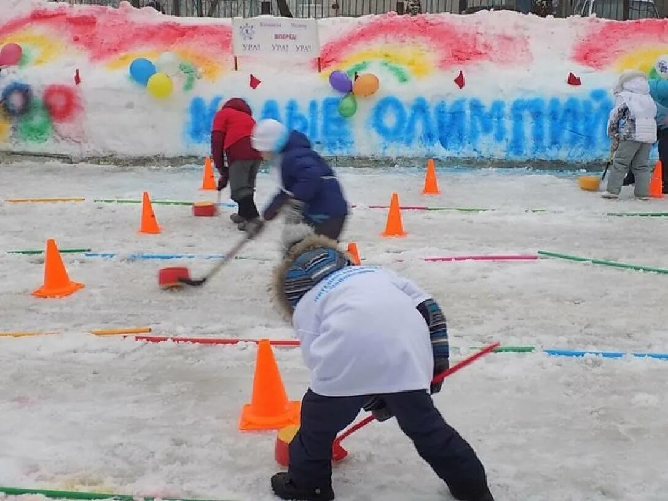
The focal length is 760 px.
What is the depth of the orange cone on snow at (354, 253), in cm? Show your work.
Opposite edges: (350, 242), (357, 265)
Actual size ≈ 18.7 cm
Size in pixels = √((357 - 350)² + (265 - 242)²) = 24 px
Depth = focal length × actual size / size in pixels = 760 × 18.7 / 24 = 592.2 cm
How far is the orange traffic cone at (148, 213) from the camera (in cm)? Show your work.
Opposite edges: (147, 191), (147, 234)
Actual size ≈ 40.3 cm
Size in pixels = 234 - 191 = 43 px
Depth = focal length × actual size / size in pixels = 760 × 40.3 / 43 = 712.3 cm
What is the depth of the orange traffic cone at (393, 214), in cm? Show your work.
Opposite edges: (394, 192), (393, 237)
Actual size ≈ 40.5 cm
Size in pixels = √((394 - 393)² + (237 - 192)²) = 45 px
Depth = focal length × actual size / size in pixels = 760 × 40.5 / 45 = 684.0 cm
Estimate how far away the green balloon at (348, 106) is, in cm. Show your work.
Opposite edges: (348, 93), (348, 118)
Actual size ≈ 35.5 cm
Size in pixels = 118 - 93 = 25 px
Depth = focal length × actual size / size in pixels = 760 × 35.5 / 25 = 1079.2 cm
